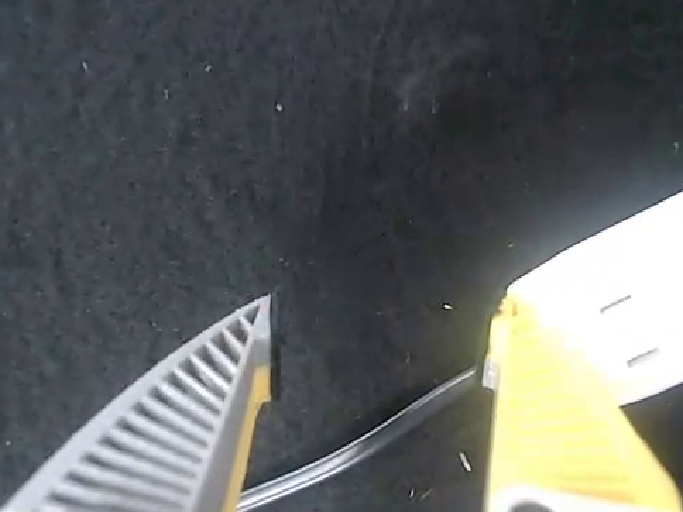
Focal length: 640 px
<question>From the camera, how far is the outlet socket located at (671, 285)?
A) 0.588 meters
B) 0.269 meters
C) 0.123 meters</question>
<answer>C) 0.123 meters</answer>
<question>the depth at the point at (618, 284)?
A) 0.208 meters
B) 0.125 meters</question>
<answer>B) 0.125 meters</answer>
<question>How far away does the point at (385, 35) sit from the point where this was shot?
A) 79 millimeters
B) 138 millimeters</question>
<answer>B) 138 millimeters</answer>
